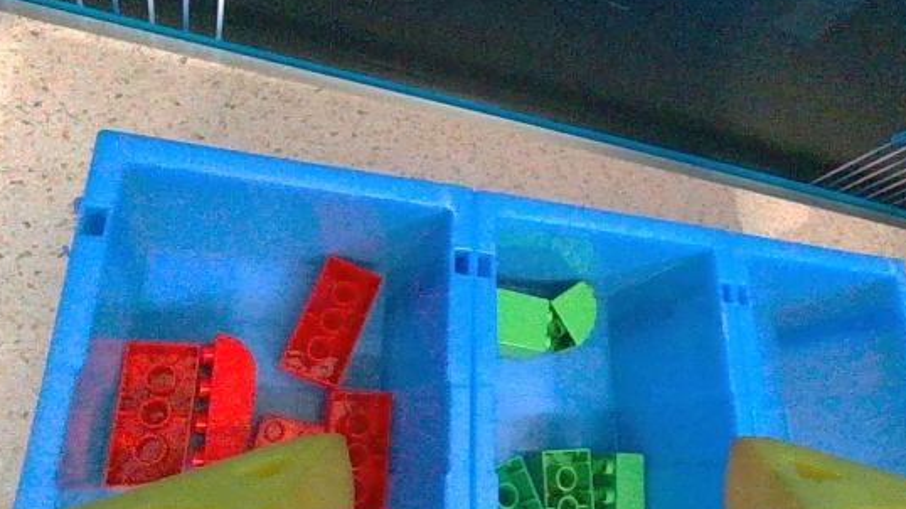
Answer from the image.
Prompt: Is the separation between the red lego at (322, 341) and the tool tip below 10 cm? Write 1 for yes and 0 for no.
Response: 0

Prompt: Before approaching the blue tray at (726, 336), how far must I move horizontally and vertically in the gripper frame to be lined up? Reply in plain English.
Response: To line the gripper up with the blue tray at (726, 336) in its own frame, it should move 4.0 in to the right and 5.3 in down.

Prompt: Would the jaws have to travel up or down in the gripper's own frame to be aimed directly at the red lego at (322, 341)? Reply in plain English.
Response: In the gripper's own frame, pointing straight at the red lego at (322, 341) requires the gripper to move down.

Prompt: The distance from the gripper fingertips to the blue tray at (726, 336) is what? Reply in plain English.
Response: The gap from the gripper tips to the blue tray at (726, 336) is around 10.8 in.

